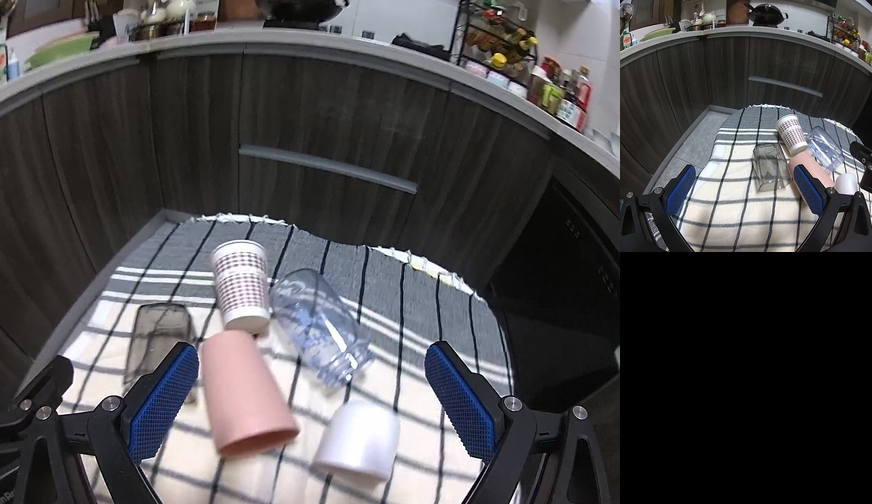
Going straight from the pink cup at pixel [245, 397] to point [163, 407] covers 13 cm.
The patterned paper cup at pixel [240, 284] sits 29 cm from the camera.
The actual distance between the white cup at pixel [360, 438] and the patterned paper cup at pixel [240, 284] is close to 20 cm.
